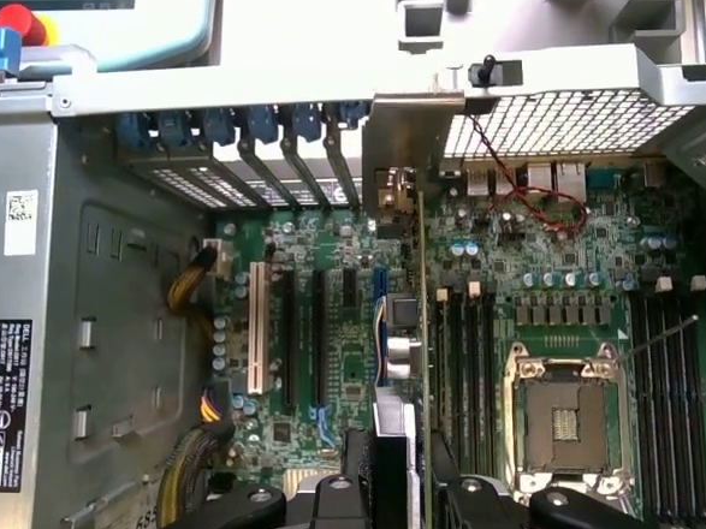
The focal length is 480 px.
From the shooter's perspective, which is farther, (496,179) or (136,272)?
(496,179)

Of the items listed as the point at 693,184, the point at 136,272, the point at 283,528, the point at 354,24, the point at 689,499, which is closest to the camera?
the point at 283,528

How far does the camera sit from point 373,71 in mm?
176

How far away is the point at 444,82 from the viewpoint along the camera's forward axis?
0.172 metres

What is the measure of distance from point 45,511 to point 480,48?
1.211ft

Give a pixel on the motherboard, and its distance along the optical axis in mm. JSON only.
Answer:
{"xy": [575, 274], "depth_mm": 305}

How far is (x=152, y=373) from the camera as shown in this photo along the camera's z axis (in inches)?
10.28

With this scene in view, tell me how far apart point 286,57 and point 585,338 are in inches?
11.51

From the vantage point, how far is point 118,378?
0.756 feet

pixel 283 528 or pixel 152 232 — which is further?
pixel 152 232

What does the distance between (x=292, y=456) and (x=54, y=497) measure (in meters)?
0.152

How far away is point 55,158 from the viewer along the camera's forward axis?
7.49 inches

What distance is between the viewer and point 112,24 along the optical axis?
0.340m

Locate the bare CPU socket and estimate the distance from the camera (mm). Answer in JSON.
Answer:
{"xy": [563, 425], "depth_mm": 296}

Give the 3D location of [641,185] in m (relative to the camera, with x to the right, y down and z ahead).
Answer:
(0.188, -0.051, 0.303)

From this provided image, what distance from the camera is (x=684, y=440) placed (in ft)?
0.937

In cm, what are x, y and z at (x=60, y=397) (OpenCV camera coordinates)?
(-11.8, 5.4, 19.0)

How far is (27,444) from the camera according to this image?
17.7 centimetres

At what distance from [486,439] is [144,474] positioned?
0.201m
